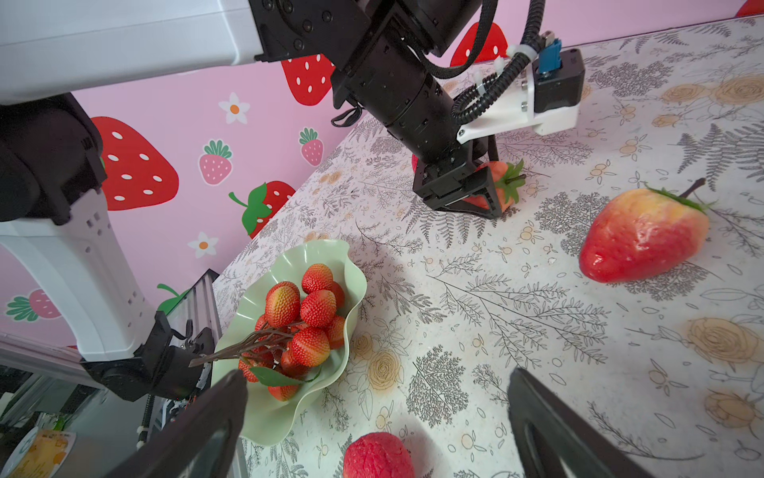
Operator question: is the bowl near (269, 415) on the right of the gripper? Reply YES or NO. NO
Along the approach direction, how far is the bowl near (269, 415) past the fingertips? approximately 4.2 in
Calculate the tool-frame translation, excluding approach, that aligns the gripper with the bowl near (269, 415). left by 4.4 in, down by 7.8 in
